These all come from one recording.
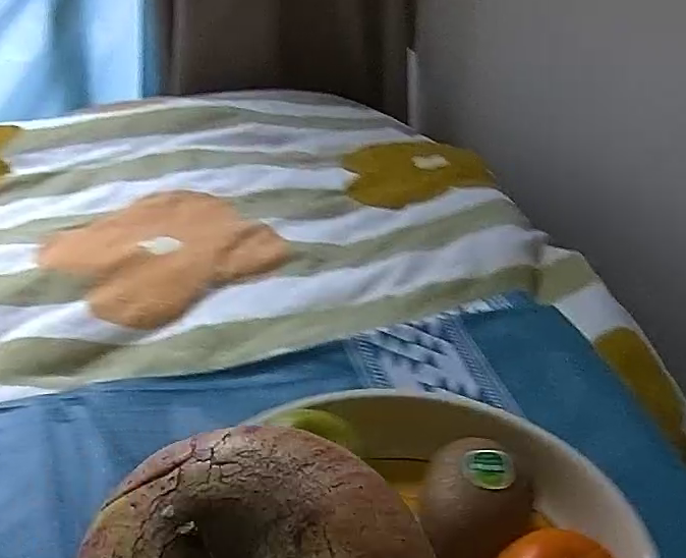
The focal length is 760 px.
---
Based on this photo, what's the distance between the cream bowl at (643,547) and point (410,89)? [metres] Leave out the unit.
1.38

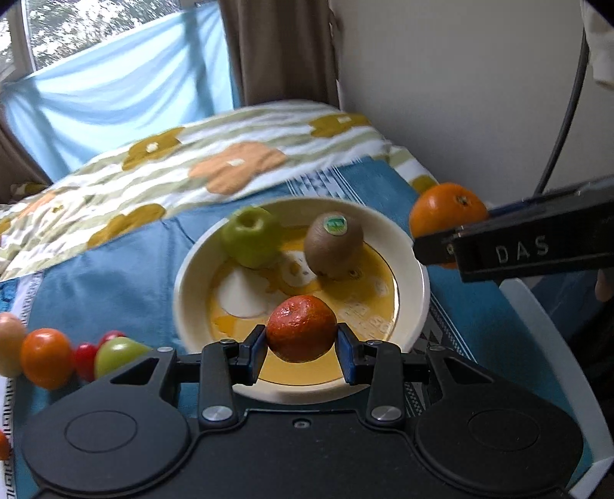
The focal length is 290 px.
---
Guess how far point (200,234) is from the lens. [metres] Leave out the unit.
0.31

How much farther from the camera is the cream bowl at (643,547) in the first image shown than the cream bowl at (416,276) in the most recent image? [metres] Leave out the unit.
0.07

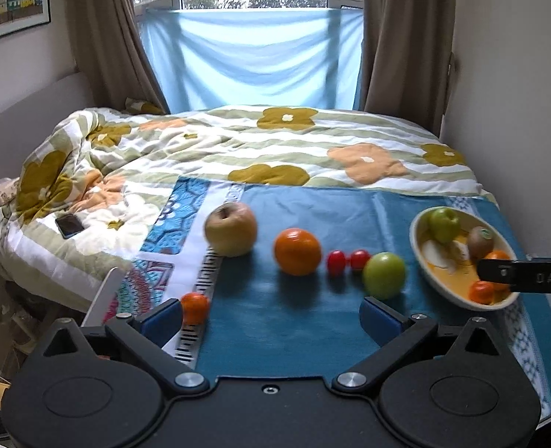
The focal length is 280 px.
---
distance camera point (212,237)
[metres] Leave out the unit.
0.34

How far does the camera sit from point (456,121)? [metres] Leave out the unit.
1.20

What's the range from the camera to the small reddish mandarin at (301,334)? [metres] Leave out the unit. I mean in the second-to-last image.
0.13

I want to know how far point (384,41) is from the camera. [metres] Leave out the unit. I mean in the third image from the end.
1.52

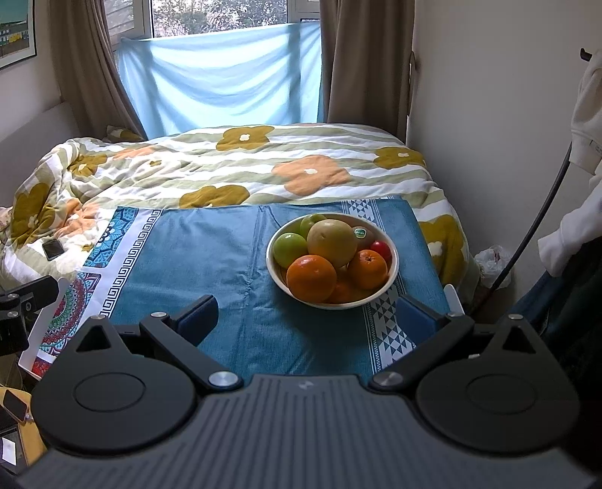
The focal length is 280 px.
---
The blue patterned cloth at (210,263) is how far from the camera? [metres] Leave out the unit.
0.46

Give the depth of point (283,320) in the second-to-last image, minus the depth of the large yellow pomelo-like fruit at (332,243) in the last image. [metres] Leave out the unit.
-0.08

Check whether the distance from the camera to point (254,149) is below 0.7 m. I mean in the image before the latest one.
Nope.

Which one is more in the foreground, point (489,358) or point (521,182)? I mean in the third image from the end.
point (489,358)

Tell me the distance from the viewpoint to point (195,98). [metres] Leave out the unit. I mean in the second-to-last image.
1.59

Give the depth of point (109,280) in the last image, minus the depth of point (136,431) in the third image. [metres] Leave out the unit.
0.38

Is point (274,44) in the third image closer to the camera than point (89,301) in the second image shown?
Nope.

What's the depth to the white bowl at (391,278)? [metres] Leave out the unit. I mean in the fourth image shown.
0.38

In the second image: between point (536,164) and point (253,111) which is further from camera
point (253,111)

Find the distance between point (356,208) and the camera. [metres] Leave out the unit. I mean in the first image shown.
1.01

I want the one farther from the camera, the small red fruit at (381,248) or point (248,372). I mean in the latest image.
small red fruit at (381,248)

